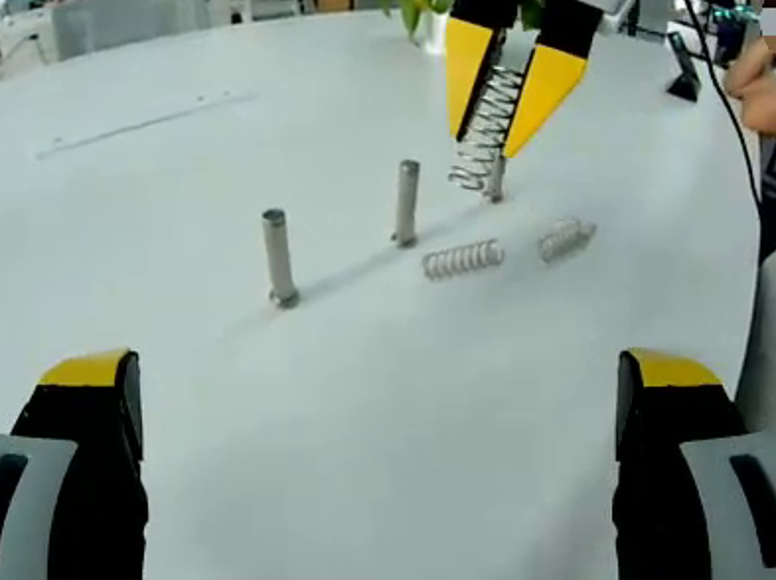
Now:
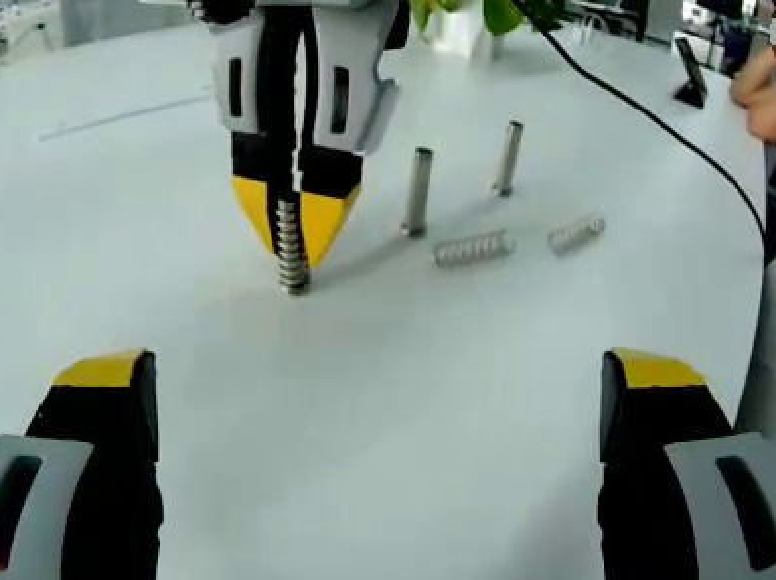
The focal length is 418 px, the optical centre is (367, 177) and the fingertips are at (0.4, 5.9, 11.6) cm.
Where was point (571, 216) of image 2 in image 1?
[561, 220]
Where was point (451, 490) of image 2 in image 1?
[446, 495]
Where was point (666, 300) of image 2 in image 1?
[661, 301]
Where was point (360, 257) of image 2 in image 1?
[349, 269]
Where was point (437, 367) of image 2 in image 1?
[427, 376]
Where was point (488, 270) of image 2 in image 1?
[477, 280]
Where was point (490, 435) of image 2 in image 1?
[483, 441]
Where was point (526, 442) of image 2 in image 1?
[521, 447]
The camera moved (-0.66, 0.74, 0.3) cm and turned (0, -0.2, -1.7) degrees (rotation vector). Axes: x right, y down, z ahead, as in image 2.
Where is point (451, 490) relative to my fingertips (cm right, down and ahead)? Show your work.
Same point in image 1: (446, 495)
Lens distortion: too large to triangulate
Depth by eye: about 12.2 cm
Right of the camera: about 3.1 cm
Down from the camera: about 11.7 cm
Offset = (right, down, depth) - fingertips = (3.1, 11.7, 12.2) - (0.4, 5.9, 11.6) = (2.7, 5.8, 0.6) cm
Would the fingertips close on that exact spot? no
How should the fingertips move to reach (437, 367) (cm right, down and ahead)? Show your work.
Same point in image 1: (427, 376)
Lens distortion: too large to triangulate
Depth by eye: about 17.6 cm
Right of the camera: about 3.2 cm
Down from the camera: about 8.7 cm
Offset = (right, down, depth) - fingertips = (3.2, 8.7, 17.6) - (0.4, 5.9, 11.6) = (2.8, 2.8, 6.0) cm
Would the fingertips close on that exact spot? no
